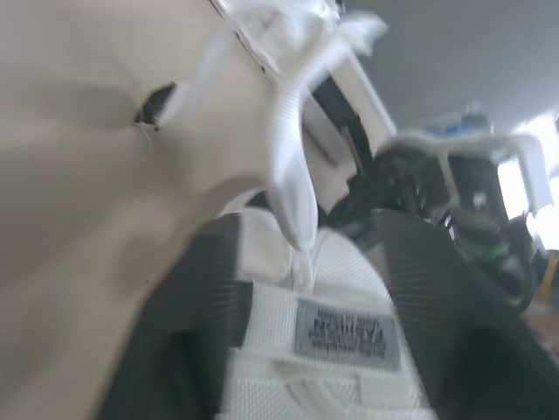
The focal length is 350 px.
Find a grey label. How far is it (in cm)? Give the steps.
Location: (333, 334)
Edge pixels: (343, 363), (353, 311)
Size in pixels = sqrt((353 - 343)^2 + (363 - 311)^2) = 53 px
True size ≈ 1.6 cm
Distance from the camera = focal length * true size / size in pixels = 350 * 1.6 / 53 = 10.6 cm
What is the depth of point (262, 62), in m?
0.304
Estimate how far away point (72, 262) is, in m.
0.122
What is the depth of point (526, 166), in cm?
17.2
